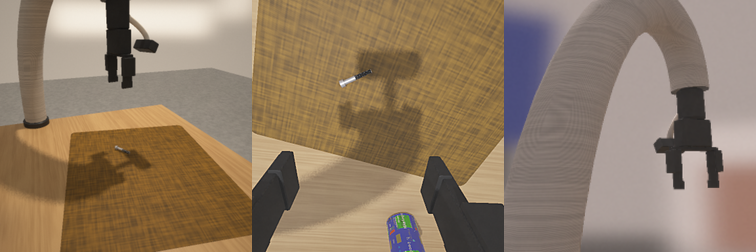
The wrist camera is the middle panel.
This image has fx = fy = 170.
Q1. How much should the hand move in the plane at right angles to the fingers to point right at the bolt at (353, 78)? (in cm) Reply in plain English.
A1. It needs 1.8 centimetres to the left and 1.1 centimetres up.

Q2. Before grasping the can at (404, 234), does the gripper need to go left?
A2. No

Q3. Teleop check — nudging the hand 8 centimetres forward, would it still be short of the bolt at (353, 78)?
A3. Yes

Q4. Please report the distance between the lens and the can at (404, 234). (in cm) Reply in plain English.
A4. 38.2 centimetres.

